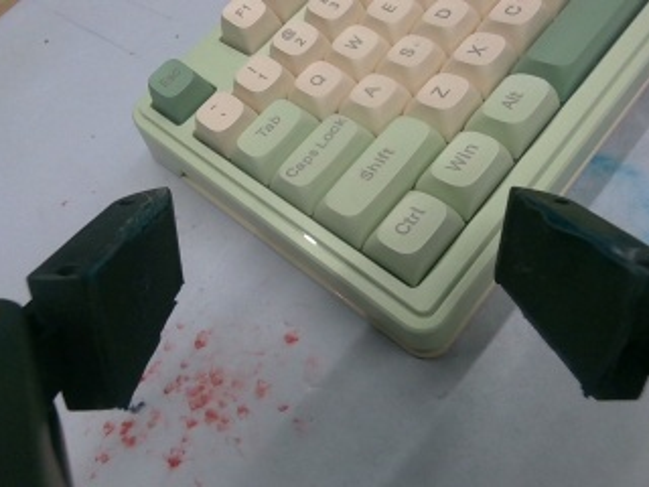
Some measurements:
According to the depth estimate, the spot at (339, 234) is 12 centimetres from the camera.
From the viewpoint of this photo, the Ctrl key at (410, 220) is 11 centimetres away.
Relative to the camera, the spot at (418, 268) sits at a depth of 11 centimetres.
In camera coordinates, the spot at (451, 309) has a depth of 11 centimetres.
